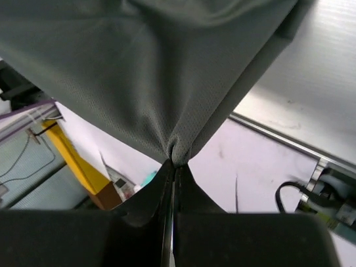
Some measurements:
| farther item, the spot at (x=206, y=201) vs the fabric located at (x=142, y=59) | the fabric located at (x=142, y=59) |
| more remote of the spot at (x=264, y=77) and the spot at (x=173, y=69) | the spot at (x=264, y=77) |
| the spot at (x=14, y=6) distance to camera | 0.20 meters |
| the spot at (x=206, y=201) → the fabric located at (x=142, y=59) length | 0.13 meters |
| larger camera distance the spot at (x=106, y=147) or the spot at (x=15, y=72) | the spot at (x=106, y=147) |
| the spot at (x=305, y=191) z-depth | 0.30 meters |
